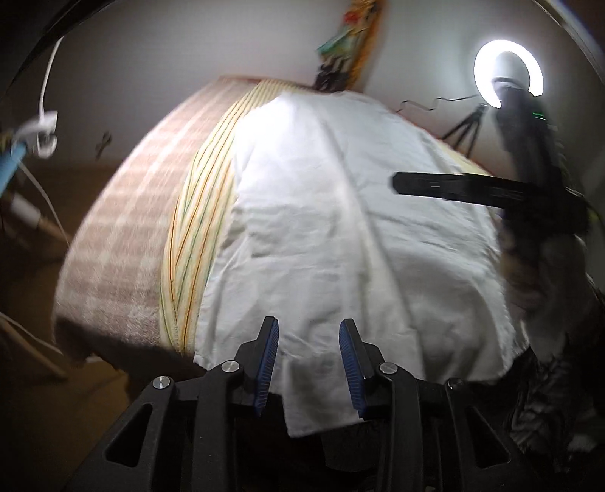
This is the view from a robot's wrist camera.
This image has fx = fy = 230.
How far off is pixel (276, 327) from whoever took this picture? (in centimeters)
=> 11.7cm
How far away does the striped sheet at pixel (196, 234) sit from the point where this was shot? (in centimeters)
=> 17.2cm
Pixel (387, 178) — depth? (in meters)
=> 0.277m
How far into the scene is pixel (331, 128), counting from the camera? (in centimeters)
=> 31.9cm
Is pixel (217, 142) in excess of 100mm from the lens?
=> Yep
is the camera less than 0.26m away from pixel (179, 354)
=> Yep
